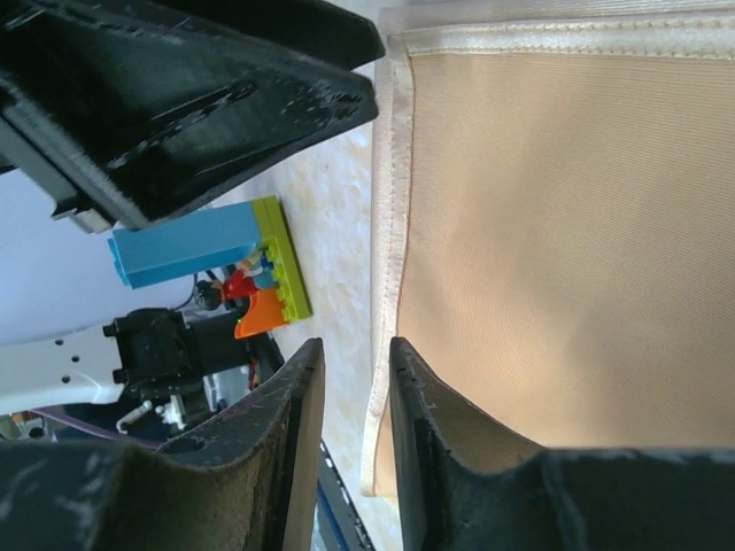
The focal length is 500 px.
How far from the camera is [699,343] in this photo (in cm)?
10.9

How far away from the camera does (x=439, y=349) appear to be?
0.215m

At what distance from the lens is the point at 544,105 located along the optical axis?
136 millimetres

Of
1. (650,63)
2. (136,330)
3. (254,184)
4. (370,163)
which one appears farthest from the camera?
(136,330)

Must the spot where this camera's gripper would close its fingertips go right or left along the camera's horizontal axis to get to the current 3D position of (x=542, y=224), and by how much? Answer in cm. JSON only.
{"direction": "right", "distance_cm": 5.5}

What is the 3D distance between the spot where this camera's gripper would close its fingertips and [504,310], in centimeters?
5.6

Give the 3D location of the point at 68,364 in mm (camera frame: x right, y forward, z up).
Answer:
(-265, 437, -79)

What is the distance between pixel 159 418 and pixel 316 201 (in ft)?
1.084

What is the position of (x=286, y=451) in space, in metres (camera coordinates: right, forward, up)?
(-0.014, 0.083, -0.030)

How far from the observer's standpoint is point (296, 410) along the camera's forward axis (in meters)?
0.095

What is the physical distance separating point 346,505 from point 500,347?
283 mm

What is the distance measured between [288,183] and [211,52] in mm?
226

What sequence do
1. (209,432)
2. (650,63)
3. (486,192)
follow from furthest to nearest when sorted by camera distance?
(486,192), (650,63), (209,432)

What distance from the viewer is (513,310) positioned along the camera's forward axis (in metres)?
0.166

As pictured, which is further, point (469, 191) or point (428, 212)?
point (428, 212)

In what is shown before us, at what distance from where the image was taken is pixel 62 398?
0.434m

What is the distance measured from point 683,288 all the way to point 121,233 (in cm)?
32.4

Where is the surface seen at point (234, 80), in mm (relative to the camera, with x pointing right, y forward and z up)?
(-36, 135, 53)

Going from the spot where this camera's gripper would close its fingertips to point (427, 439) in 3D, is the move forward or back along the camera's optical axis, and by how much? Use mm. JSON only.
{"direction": "back", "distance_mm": 71}

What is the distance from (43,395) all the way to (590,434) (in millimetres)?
444

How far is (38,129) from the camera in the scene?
0.424ft

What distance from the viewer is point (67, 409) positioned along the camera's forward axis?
485 millimetres

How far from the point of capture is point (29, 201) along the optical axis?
658mm

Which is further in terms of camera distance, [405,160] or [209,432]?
[405,160]

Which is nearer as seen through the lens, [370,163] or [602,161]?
[602,161]

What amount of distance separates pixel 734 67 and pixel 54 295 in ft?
2.852

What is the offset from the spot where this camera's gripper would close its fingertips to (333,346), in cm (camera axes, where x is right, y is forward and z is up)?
(-2.0, 19.6, -2.7)
